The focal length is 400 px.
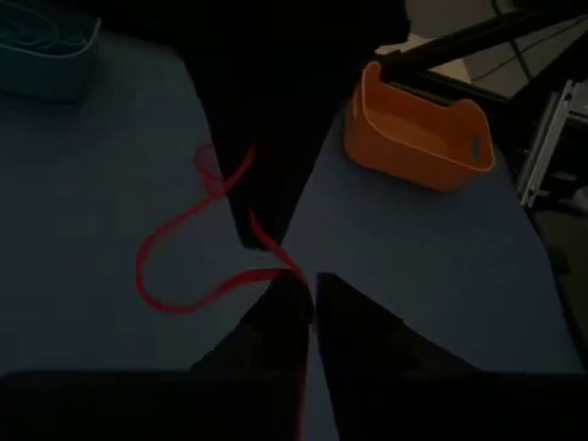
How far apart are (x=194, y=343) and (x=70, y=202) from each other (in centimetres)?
14.1

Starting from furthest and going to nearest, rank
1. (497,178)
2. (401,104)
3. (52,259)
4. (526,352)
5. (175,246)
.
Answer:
(497,178)
(401,104)
(526,352)
(175,246)
(52,259)

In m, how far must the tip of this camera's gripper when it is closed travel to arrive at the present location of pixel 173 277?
0.207

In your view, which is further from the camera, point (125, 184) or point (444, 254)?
point (444, 254)

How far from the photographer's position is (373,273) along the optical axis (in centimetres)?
36.4

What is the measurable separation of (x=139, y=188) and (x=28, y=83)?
0.115m

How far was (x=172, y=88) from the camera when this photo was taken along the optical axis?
38.3cm

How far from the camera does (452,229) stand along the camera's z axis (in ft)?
1.422

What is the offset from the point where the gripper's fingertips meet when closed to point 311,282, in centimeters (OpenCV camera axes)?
(0.9, 3.2, 22.5)

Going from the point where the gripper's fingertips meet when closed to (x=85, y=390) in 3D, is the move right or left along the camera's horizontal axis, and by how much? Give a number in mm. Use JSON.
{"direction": "left", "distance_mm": 24}

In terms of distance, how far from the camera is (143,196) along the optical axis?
31.5 centimetres

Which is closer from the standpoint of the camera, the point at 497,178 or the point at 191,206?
the point at 191,206

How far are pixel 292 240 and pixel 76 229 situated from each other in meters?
0.171

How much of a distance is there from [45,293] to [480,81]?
58.4 cm

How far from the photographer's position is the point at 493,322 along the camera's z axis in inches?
15.30

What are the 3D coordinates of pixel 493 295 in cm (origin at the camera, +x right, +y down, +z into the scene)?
(20.0, 7.6, 40.7)

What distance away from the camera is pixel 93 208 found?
0.294 metres

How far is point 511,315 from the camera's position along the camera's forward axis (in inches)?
15.84

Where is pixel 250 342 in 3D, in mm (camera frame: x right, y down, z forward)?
(-7, 21, 66)

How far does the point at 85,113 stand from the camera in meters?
0.332

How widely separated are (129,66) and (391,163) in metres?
0.275

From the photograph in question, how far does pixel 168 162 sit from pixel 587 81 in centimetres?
48.2

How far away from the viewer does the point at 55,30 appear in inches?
13.41

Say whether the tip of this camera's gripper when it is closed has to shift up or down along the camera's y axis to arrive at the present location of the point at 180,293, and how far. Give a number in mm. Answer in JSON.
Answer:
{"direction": "down", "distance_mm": 34}

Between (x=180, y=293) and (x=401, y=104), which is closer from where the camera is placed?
(x=180, y=293)

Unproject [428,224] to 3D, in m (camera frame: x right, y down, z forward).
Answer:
(0.140, 0.005, 0.422)

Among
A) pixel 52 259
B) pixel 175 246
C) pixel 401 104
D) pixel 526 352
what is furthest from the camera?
pixel 401 104
